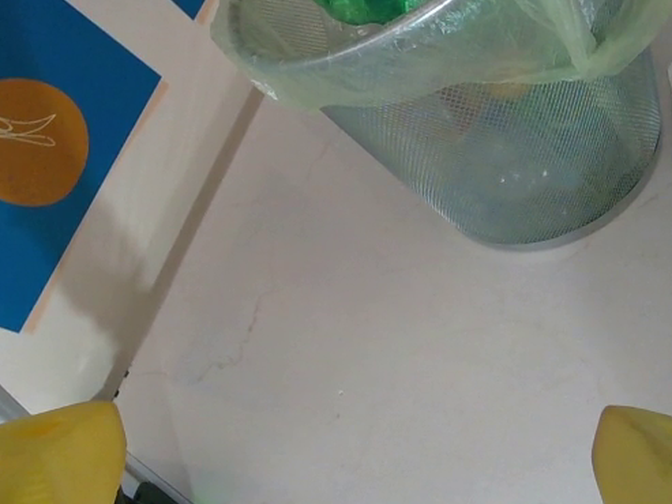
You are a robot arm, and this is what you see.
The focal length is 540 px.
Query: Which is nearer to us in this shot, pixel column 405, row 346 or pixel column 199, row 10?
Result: Looks like pixel column 405, row 346.
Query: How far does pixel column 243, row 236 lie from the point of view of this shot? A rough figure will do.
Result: The depth is 73 cm.
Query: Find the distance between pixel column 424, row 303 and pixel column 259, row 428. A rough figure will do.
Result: roughly 22 cm
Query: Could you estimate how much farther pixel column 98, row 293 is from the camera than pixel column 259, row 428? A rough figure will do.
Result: Estimated 22 cm.
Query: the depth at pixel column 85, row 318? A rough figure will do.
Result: Roughly 77 cm.
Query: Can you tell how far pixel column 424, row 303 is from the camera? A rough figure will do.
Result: It's about 51 cm away.
